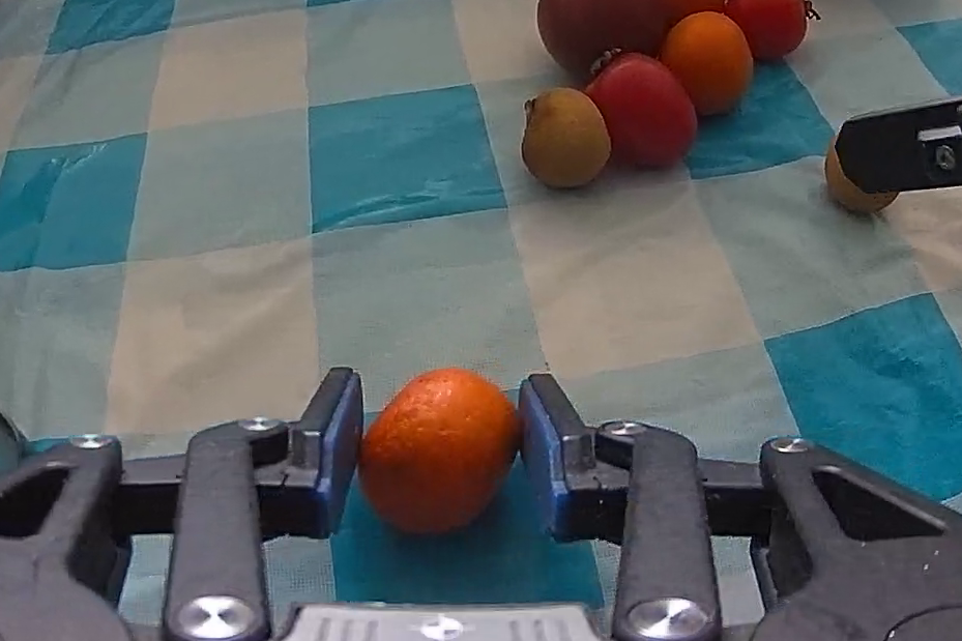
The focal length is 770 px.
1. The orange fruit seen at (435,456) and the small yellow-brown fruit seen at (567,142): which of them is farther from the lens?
The small yellow-brown fruit, it's more distant.
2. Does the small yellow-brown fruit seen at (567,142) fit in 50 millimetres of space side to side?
yes
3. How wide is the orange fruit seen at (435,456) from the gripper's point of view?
It's about 0.04 metres across.
